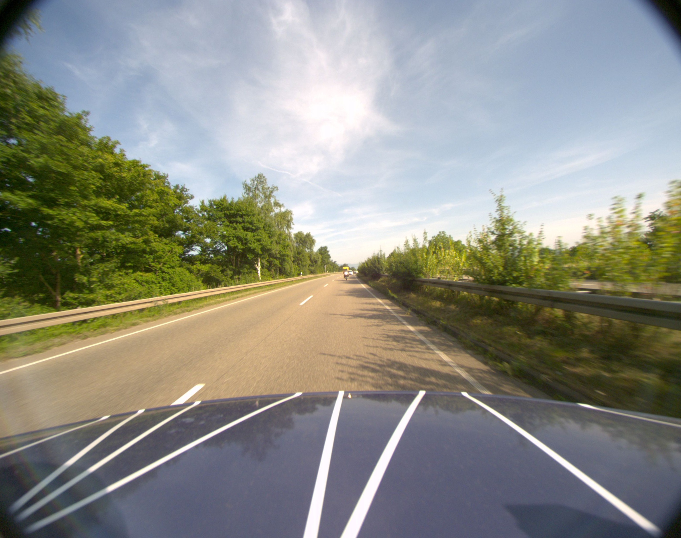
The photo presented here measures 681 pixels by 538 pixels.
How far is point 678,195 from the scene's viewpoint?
2497 mm

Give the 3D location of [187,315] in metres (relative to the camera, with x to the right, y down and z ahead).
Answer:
(-6.18, 1.77, 9.60)

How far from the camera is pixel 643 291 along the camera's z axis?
10.6 feet

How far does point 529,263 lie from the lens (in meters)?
5.42

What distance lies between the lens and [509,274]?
551cm

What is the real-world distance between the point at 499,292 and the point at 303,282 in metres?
28.8

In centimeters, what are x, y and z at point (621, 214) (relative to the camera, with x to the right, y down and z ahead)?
(388, -79, 332)

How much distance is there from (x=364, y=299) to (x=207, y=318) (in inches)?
295

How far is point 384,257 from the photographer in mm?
25115

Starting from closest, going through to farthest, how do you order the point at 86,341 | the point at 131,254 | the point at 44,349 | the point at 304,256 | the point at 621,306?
the point at 621,306 < the point at 44,349 < the point at 86,341 < the point at 131,254 < the point at 304,256

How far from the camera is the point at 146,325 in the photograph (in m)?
7.76

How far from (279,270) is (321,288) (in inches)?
881

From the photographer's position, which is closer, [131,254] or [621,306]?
[621,306]

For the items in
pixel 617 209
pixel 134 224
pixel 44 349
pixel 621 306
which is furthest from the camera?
pixel 134 224

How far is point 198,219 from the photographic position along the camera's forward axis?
18.6 m

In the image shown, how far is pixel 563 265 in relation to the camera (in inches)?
158

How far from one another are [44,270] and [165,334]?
7.78m

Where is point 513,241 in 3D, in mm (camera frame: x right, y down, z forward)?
(3758, -654, 5242)

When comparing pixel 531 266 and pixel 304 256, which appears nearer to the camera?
pixel 531 266

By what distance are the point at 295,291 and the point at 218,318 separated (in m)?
10.6

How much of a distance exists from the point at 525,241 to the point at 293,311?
26.2ft

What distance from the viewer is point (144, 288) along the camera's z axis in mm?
12990

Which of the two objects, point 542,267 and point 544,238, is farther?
point 544,238
